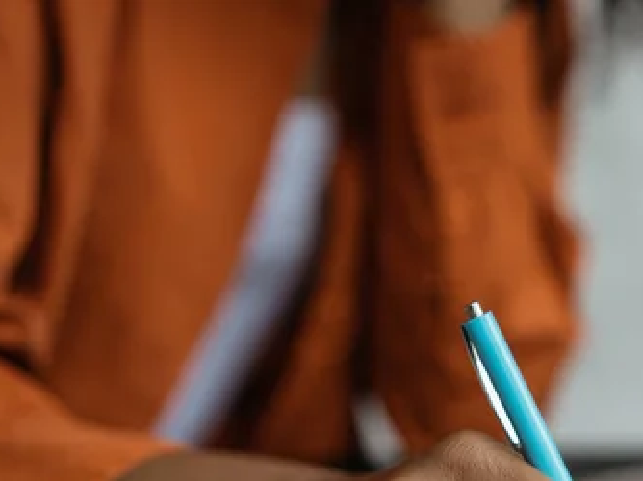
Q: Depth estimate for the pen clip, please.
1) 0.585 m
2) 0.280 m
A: 1)
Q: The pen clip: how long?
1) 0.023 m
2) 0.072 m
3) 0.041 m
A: 3)
